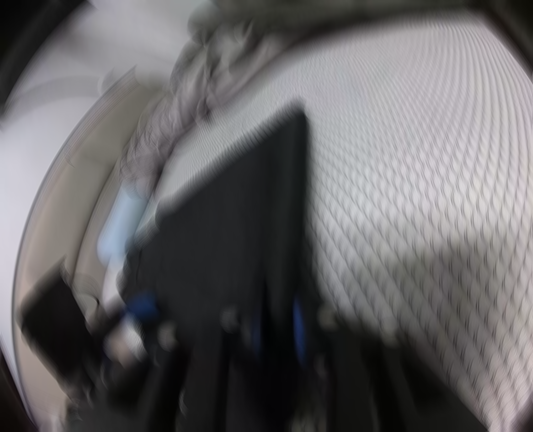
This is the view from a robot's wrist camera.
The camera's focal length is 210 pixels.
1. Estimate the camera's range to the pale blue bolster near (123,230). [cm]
71.9 cm.
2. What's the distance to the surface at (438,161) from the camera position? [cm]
9.5 cm.
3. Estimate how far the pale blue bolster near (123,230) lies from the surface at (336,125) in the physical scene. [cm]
89.6 cm.
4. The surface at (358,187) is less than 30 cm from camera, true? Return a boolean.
True
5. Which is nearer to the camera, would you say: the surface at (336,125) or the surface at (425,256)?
The surface at (425,256).
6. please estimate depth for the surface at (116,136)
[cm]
105.0 cm.
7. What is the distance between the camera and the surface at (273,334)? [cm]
10.5 cm.
